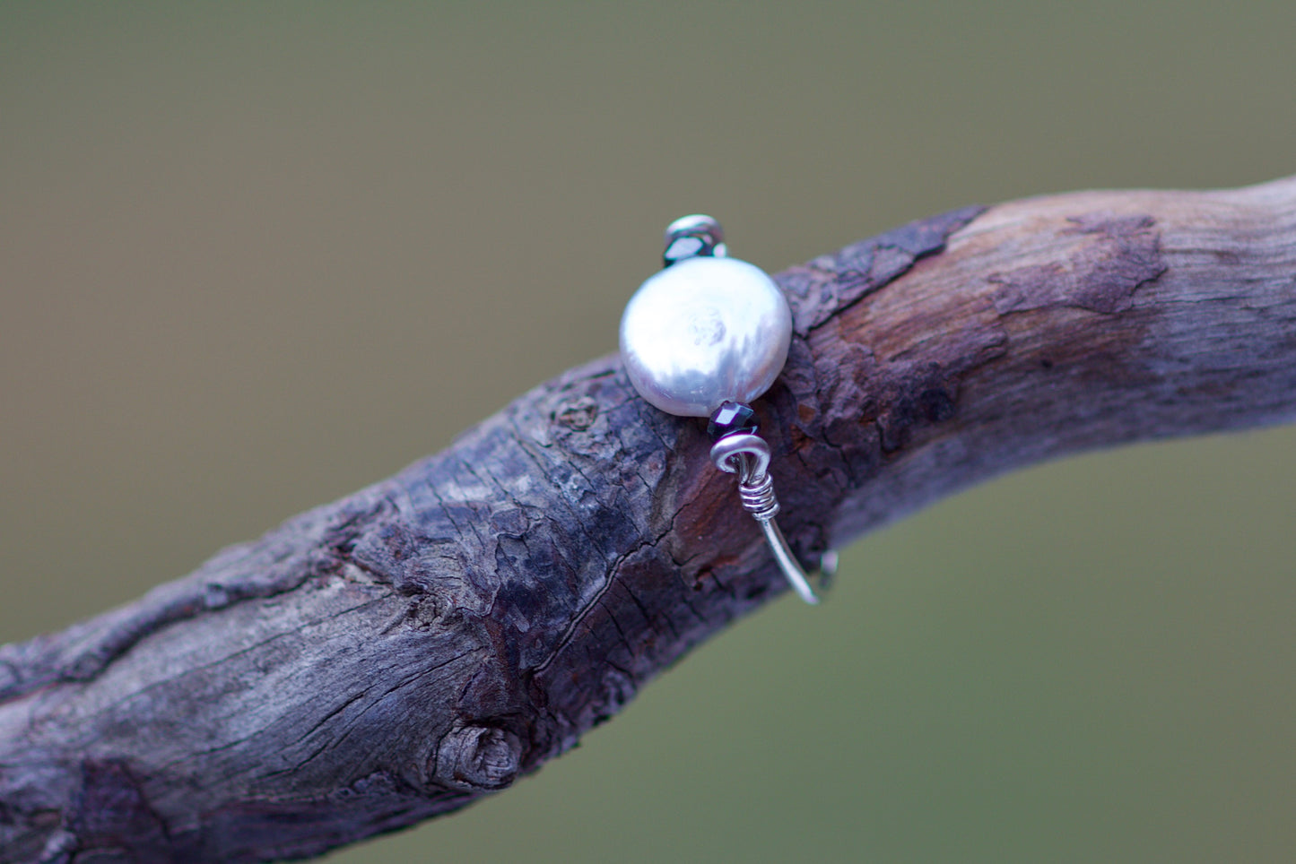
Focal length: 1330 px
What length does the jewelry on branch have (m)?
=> ~0.025 m
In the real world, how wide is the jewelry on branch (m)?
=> ~0.010 m
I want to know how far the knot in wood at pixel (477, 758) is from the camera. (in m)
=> ~0.082 m
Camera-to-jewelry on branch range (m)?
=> ~0.082 m
